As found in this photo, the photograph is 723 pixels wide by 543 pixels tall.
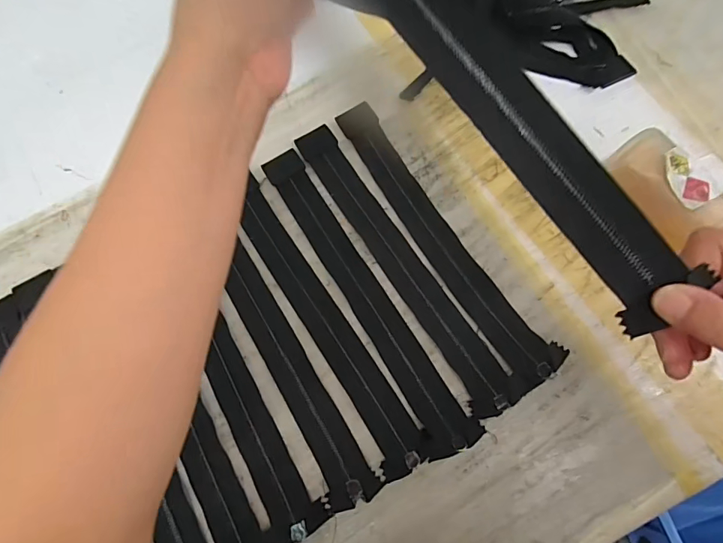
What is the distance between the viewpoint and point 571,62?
42.8 cm

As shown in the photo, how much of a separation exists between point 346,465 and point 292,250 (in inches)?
7.03

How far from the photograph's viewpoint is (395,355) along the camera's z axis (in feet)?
1.12

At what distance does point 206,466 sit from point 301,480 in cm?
7.2

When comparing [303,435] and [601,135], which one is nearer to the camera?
[303,435]

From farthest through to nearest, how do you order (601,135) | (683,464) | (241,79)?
1. (601,135)
2. (683,464)
3. (241,79)

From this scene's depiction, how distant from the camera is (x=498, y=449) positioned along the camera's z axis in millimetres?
309

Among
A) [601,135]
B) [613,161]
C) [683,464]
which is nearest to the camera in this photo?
[683,464]

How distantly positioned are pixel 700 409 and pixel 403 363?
210mm

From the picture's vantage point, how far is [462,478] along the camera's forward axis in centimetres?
30.5

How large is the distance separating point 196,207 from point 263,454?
0.21m

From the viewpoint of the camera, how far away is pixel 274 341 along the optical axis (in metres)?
0.35

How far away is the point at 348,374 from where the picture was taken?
1.112ft

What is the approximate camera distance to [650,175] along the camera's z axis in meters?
0.32

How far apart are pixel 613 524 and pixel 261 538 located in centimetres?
23.6

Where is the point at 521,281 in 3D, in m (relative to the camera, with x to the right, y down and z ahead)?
(0.130, 0.008, 0.355)

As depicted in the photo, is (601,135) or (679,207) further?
(601,135)

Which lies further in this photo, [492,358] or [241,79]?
[492,358]

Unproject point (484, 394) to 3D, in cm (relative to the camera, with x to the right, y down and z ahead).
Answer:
(9.0, 9.0, 31.9)

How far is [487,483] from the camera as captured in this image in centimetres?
30.2

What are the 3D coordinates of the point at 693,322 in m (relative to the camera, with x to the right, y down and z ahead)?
(0.148, 0.023, 0.195)

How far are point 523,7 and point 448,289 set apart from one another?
0.29 meters

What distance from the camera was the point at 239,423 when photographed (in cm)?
33.3
